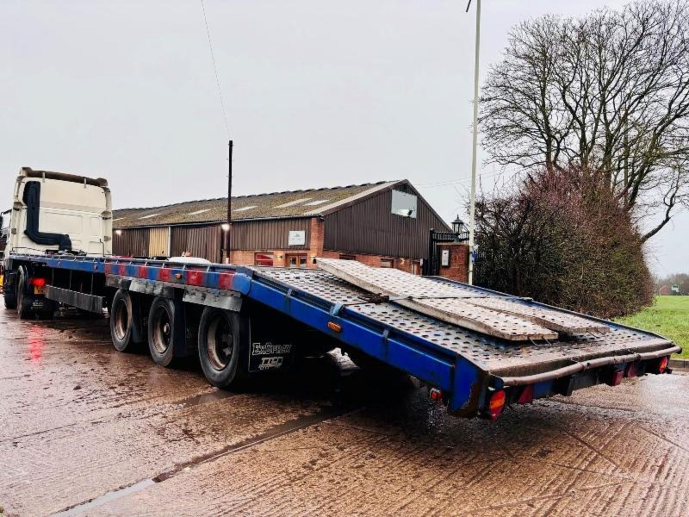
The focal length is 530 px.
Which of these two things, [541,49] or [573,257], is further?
[541,49]

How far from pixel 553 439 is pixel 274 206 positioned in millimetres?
25079

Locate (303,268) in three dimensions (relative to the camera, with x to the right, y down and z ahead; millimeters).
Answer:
(-544, 126, 6961)

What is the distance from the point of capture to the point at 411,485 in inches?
143

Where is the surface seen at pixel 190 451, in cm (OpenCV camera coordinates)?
(-123, 154, 420)

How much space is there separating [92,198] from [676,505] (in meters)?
14.0

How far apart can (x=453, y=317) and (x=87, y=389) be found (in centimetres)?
441

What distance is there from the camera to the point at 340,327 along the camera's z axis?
4418 millimetres

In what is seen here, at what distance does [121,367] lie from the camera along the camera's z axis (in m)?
7.38

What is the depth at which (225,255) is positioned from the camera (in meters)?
27.1

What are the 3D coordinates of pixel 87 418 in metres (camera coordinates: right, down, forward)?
(-2.45, 1.52, 5.02)

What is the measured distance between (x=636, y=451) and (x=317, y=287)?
10.3 ft

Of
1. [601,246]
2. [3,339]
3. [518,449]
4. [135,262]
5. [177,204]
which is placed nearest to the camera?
[518,449]

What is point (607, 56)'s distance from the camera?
74.3 feet

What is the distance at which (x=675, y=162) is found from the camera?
21.8 meters

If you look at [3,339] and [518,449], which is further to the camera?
[3,339]

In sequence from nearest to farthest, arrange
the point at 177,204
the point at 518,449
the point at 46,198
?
1. the point at 518,449
2. the point at 46,198
3. the point at 177,204

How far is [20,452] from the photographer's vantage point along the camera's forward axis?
4.08 meters

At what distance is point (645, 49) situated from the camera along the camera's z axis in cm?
2209

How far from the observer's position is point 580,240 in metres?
14.8

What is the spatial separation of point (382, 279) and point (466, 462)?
7.01 feet

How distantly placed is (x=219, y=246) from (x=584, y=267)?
18.6 meters

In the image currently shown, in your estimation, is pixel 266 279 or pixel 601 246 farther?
pixel 601 246
